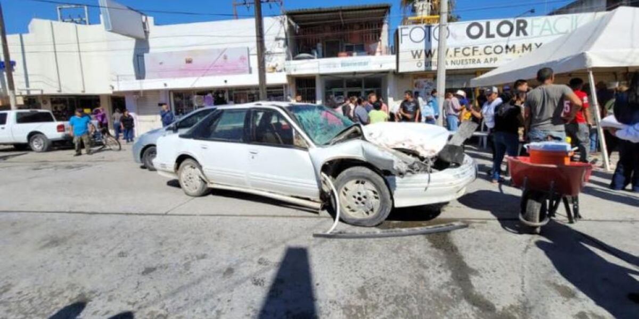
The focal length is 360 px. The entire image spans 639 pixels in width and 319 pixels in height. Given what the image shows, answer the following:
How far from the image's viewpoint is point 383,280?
3068 mm

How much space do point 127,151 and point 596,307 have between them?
13851 millimetres

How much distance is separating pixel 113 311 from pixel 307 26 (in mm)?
19235

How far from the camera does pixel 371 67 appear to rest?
52.4ft

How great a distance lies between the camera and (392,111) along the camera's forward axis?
11.6 meters

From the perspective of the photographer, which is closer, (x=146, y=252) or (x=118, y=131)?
(x=146, y=252)

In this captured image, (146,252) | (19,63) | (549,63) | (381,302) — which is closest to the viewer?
(381,302)

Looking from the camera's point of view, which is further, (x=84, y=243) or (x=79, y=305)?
(x=84, y=243)

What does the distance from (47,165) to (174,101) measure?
10226mm

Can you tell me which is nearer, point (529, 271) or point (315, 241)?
point (529, 271)

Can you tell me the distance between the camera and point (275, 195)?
4949 mm

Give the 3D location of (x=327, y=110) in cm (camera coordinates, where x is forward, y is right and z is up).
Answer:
(564, 13, 76)

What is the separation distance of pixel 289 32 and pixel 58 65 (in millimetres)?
14180

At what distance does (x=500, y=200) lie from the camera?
17.5ft

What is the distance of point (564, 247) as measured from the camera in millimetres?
3605

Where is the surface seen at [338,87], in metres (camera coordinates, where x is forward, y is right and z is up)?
(17.72, 0.96, 3.53)

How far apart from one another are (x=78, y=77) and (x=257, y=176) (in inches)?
863

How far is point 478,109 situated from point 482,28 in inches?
245

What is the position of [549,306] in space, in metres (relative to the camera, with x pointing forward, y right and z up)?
(2.63, 1.68, -1.08)

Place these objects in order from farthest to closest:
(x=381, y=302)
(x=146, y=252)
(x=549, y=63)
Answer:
1. (x=549, y=63)
2. (x=146, y=252)
3. (x=381, y=302)

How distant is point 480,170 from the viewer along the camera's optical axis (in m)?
7.51

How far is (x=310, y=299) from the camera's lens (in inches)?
111

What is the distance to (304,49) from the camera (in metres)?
20.2
